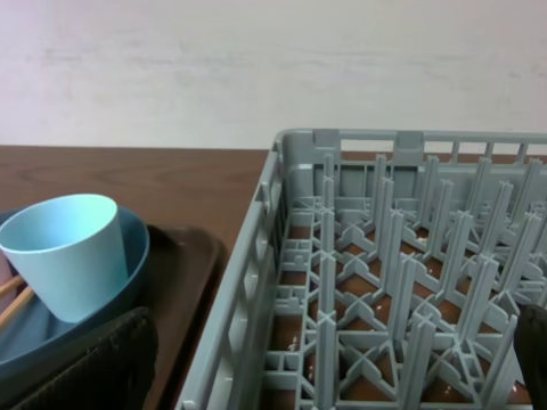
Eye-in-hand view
Q1. Would a small move of the gripper to the camera's right take it farther from the light blue cup?
A1. Yes.

Q2. The light blue cup lands on which side, left or right, if the image is flipped side-to-side?
A2. Right.

